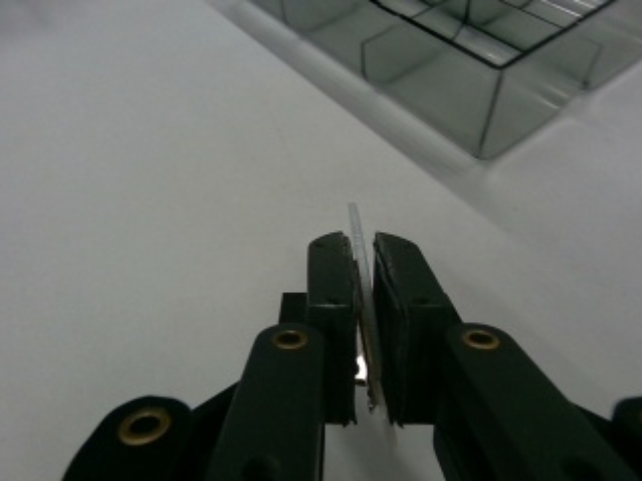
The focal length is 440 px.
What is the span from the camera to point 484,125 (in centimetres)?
14.1

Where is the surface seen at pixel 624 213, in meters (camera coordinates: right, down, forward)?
(0.102, -0.009, 0.145)

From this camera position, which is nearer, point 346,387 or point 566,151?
point 346,387

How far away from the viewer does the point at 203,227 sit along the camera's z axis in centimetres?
15.8

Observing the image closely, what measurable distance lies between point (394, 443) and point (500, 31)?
0.184m

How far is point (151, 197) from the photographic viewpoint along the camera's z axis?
16.9 centimetres

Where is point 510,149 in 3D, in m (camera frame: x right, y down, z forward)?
(0.073, -0.035, 0.166)

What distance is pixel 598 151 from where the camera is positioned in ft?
0.531

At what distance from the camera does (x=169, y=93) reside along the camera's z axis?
20.6cm

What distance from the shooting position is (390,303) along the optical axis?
0.273 feet

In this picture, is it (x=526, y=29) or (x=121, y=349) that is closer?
(x=121, y=349)

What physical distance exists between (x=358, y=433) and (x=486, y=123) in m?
0.102

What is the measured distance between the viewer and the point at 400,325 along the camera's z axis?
0.249ft

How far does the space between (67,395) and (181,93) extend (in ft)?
0.457

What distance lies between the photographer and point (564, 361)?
12.0 cm

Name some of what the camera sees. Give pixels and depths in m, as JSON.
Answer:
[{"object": "box", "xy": [460, 69], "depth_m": 0.133}]

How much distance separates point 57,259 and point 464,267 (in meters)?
0.141

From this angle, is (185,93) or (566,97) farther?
(185,93)
